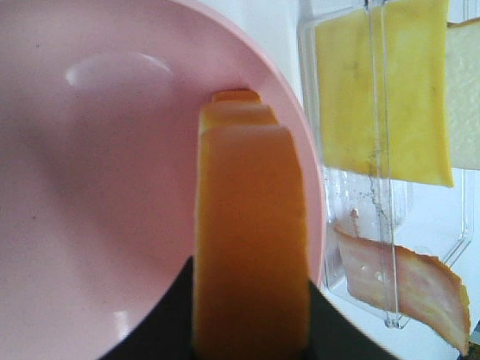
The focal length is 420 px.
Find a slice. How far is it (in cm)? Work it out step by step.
Pixel: (250, 315)
Edge pixels: (195, 258), (306, 258)
Size in pixels = 306 - 195 = 111 px
Real size: about 1.9 cm
Distance = focal length * real size / size in pixels = 420 * 1.9 / 111 = 7.2 cm
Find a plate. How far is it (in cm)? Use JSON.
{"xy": [89, 80], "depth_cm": 14.6}
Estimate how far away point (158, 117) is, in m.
0.169
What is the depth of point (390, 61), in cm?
20.1
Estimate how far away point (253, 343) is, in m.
0.070
